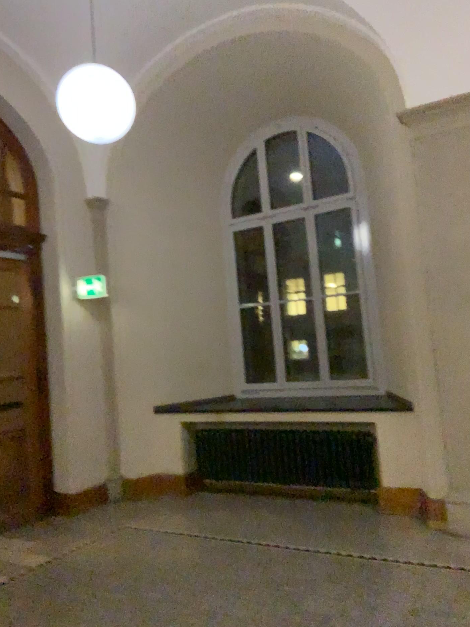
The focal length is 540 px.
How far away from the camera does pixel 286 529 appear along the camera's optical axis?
4247 millimetres

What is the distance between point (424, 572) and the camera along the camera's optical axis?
133 inches

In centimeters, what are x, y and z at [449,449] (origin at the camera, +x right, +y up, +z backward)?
(154, -98, -390)

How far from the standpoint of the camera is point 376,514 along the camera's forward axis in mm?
4477

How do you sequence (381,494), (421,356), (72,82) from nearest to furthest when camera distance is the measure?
(72,82) → (421,356) → (381,494)

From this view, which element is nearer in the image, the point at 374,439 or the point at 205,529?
the point at 205,529

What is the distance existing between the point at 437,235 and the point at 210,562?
2.88 meters

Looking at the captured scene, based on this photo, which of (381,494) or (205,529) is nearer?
(205,529)

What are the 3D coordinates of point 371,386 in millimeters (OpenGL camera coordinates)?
(1257, -672, -4980)

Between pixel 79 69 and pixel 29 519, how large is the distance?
12.6ft

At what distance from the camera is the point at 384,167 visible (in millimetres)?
4509

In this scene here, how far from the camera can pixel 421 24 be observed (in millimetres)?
4090

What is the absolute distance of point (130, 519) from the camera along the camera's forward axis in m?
4.76

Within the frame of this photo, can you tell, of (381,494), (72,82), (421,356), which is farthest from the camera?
(381,494)

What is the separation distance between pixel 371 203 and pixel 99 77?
2.51 metres

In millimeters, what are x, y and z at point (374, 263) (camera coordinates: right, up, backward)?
(1269, 458, -4917)

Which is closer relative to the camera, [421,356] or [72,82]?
[72,82]

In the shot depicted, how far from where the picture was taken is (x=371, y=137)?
14.9 ft

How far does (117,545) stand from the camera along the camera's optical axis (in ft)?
13.8

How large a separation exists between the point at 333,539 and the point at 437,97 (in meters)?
3.43

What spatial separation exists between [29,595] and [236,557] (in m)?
1.36

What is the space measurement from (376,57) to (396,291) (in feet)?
6.28

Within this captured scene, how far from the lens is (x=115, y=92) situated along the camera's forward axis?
11.4 ft
